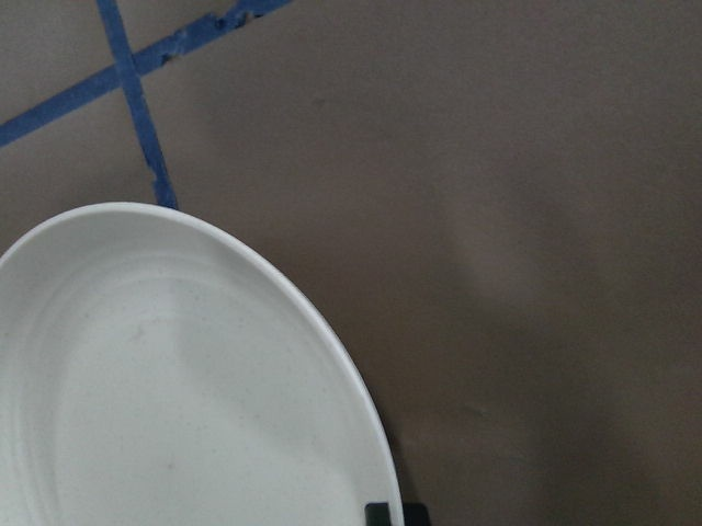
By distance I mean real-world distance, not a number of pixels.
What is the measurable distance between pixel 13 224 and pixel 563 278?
0.25m

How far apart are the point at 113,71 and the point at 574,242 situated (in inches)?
7.65

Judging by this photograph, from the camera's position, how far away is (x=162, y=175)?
8.44 inches

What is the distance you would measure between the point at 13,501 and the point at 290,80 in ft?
0.74

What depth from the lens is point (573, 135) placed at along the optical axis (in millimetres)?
158

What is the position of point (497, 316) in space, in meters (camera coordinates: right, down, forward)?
(0.050, 0.019, 0.175)

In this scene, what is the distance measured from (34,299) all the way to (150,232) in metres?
0.07

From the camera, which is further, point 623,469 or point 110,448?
point 110,448

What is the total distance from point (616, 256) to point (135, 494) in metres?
0.21

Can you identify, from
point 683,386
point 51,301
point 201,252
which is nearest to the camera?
point 683,386

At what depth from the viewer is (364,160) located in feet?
0.60

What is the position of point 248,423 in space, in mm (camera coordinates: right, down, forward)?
(-40, 63, 197)

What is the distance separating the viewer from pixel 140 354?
0.696ft

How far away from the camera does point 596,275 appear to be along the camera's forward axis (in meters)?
0.16

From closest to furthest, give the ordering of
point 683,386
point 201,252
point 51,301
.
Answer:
point 683,386, point 201,252, point 51,301

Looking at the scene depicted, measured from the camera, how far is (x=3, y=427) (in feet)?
0.76

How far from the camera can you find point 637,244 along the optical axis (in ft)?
0.52

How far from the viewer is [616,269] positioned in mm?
160

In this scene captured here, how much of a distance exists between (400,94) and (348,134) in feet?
0.08

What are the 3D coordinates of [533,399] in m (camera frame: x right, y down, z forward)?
(0.063, 0.048, 0.175)

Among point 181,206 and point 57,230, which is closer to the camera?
point 57,230

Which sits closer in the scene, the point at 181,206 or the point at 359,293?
the point at 359,293

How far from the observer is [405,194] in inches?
7.05
